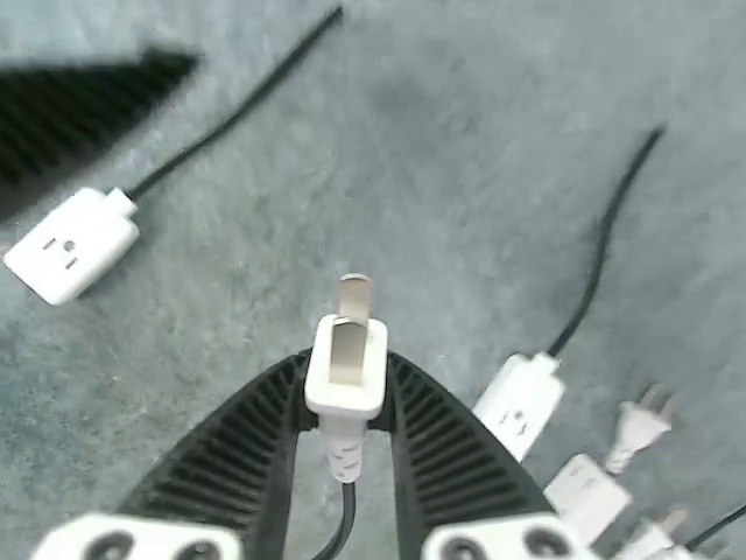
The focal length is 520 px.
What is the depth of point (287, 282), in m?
0.263
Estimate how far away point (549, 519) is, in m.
0.075
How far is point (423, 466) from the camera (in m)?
0.091
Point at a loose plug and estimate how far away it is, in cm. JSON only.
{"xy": [639, 427], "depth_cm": 28.2}
